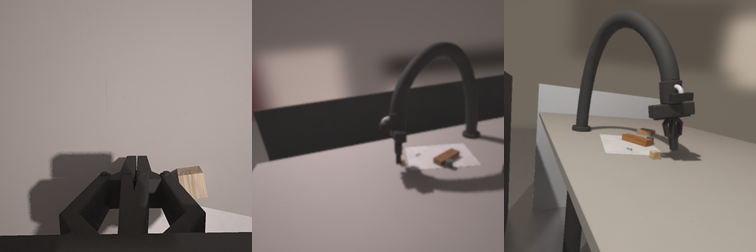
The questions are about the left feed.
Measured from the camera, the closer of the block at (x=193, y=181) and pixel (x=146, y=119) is the block at (x=193, y=181).
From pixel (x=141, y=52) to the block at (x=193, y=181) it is 6.0 inches.
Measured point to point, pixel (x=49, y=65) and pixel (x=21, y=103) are 2.6 inches apart.
